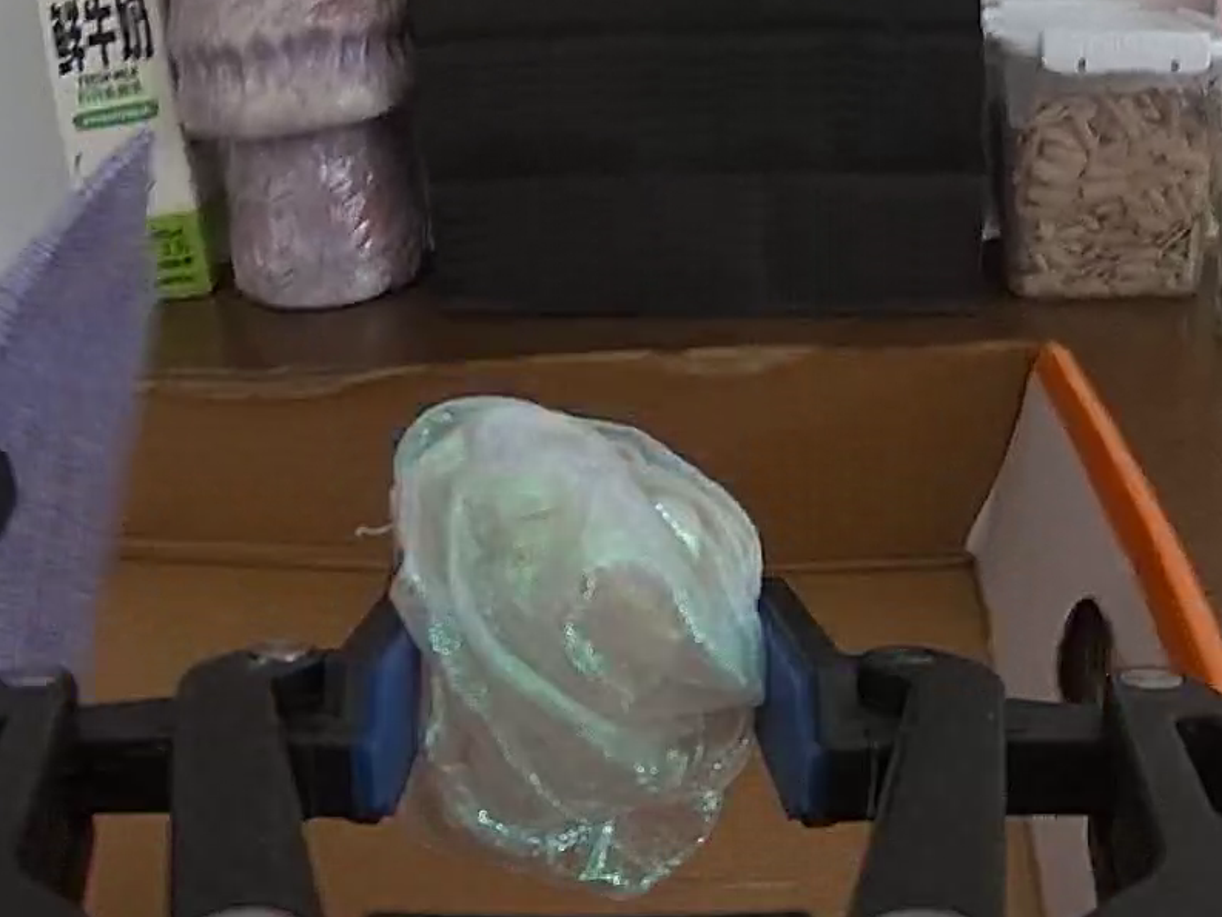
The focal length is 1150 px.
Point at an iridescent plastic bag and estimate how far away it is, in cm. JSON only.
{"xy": [575, 592], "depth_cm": 12.0}
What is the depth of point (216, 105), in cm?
53.7
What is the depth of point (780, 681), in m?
0.11
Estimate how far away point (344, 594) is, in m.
0.34
